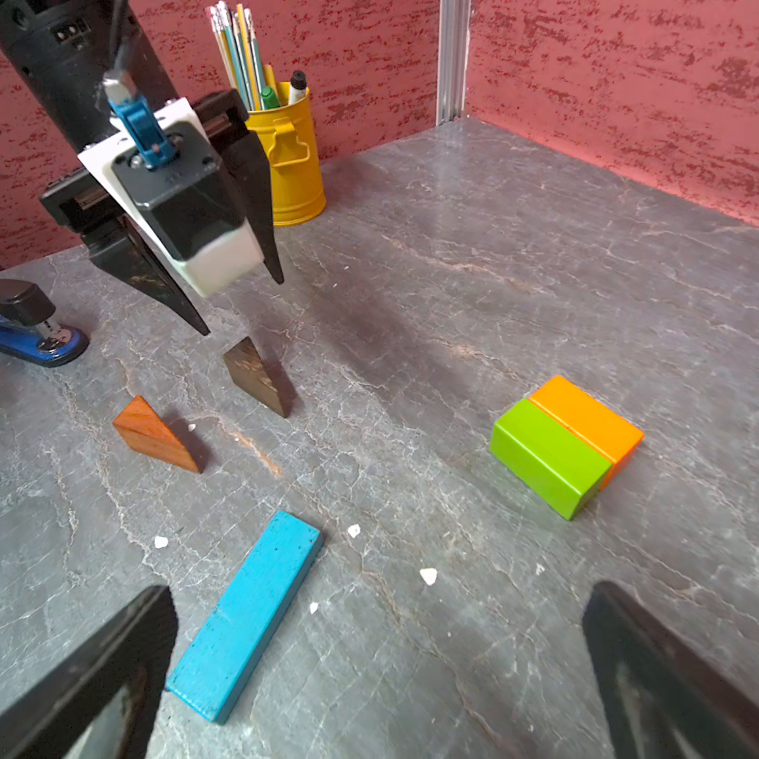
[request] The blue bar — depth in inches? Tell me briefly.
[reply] Depth: 8.4 inches.
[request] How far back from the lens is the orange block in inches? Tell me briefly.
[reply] 10.1 inches, roughly.
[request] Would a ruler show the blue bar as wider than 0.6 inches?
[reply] yes
